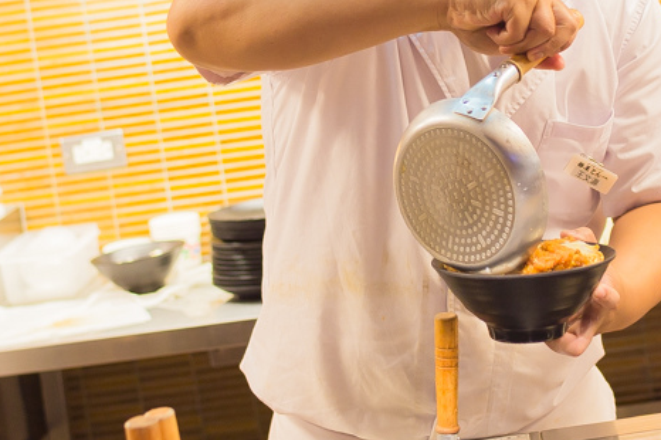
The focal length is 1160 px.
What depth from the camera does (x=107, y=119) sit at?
3.19 m

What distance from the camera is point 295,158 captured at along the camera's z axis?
5.01 ft

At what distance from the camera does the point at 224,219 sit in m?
2.65

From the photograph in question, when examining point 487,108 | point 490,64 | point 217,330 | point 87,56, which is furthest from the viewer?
point 87,56

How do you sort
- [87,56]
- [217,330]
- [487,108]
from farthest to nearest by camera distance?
[87,56], [217,330], [487,108]

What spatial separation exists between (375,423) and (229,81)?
0.48 m

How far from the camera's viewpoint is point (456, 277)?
1.11 m

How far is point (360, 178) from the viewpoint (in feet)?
4.90

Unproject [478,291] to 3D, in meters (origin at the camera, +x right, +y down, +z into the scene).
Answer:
(0.14, 0.07, 1.10)

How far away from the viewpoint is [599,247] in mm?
1205

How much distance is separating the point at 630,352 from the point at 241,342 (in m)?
1.17

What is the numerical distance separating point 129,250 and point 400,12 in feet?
6.24

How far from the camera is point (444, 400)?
46.6 inches

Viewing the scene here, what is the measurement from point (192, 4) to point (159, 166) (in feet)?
6.49

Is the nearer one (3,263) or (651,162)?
(651,162)

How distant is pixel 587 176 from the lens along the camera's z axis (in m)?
1.31

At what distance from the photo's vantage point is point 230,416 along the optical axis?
3263 millimetres

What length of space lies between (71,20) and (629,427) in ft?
7.10

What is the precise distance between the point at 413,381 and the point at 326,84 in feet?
1.32

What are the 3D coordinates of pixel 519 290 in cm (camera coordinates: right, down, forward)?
(17, 6, 107)

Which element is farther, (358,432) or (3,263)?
(3,263)

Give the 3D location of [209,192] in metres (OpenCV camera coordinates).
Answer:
(-0.33, -0.08, 3.21)

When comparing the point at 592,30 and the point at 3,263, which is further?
the point at 3,263
